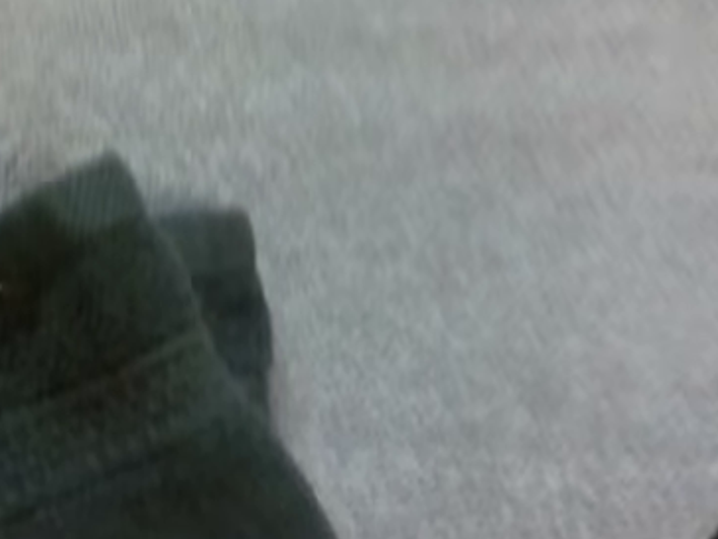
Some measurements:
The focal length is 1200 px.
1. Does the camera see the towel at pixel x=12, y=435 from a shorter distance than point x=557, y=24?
yes
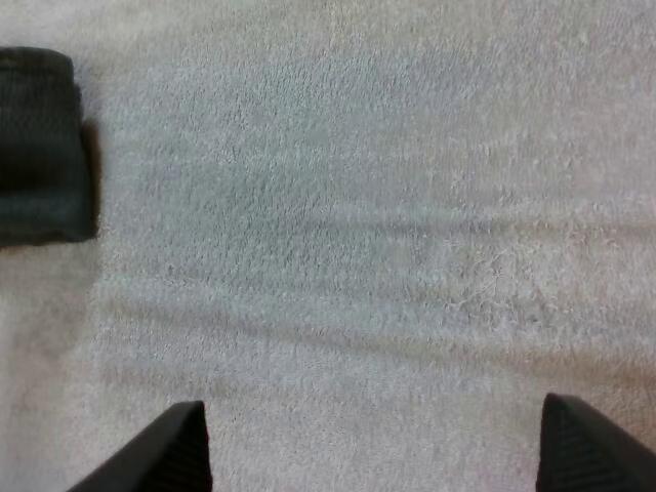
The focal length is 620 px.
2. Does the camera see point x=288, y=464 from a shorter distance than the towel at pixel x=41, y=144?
yes
